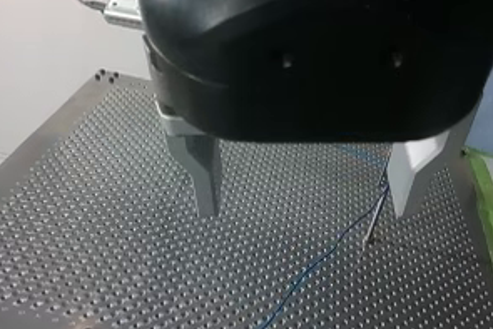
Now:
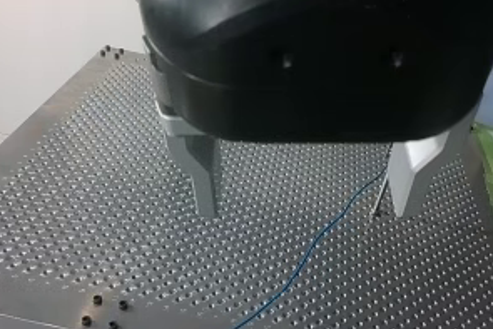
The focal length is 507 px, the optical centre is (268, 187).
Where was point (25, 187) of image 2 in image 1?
[17, 216]
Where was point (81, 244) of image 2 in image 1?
[72, 275]
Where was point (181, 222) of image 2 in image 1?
[173, 251]
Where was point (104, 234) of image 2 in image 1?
[95, 264]
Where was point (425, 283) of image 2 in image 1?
[418, 313]
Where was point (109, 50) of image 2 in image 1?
[104, 74]
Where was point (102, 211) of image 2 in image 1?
[94, 240]
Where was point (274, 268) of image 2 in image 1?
[267, 298]
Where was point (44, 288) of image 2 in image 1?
[34, 321]
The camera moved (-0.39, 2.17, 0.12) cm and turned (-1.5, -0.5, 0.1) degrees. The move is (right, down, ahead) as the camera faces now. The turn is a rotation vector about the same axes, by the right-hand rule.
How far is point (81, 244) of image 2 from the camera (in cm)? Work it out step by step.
Match in image 1: (72, 275)
Lens distortion: small
With the camera's turn undone = (72, 275) rotated by (1.5, 0.5, -0.1) degrees = (78, 261)
Shift in y = 261 − 244 = 17 px
Pixels from centre = 261 − 187 = 74 px
Depth = (focal length × move down − pixels from centre × move ahead) ÷ shift = (507 × 2.17 − 74 × 0.12) ÷ 17 = (1100.19 − 8.88) ÷ 17 = 1091.31 ÷ 17 = 64.2 cm
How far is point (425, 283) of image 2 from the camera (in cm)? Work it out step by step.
Match in image 1: (418, 313)
Lens distortion: small
With the camera's turn undone = (418, 313) rotated by (1.5, 0.5, -0.1) degrees = (422, 299)
Shift in y = 299 − 283 = 16 px
Pixels from centre = 299 − 187 = 112 px
Depth = (focal length × move down − pixels from centre × move ahead) ÷ shift = (507 × 2.17 − 112 × 0.12) ÷ 16 = (1100.19 − 13.44) ÷ 16 = 1086.75 ÷ 16 = 67.9 cm
